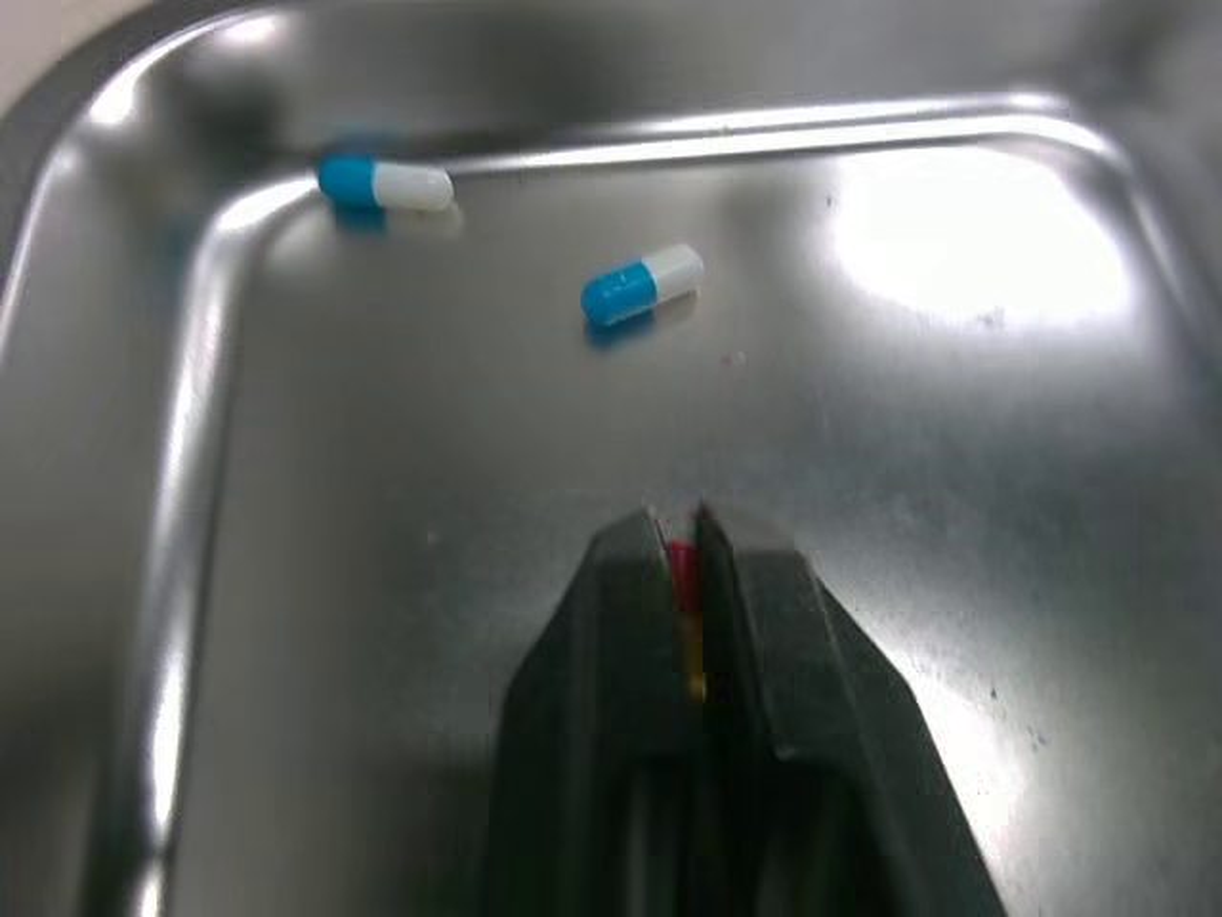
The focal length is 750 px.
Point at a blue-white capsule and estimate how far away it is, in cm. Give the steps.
Location: (663, 276)
Opposite edges: (584, 310), (701, 259)
Apparent size = √((701 - 584)² + (310 - 259)²) = 128 px
Real size ≈ 2.1 cm
Distance from the camera = focal length · real size / apparent size = 750 · 2.1 / 128 = 12.3 cm
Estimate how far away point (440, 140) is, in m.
0.130
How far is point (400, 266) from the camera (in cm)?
12.4
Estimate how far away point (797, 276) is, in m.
0.122
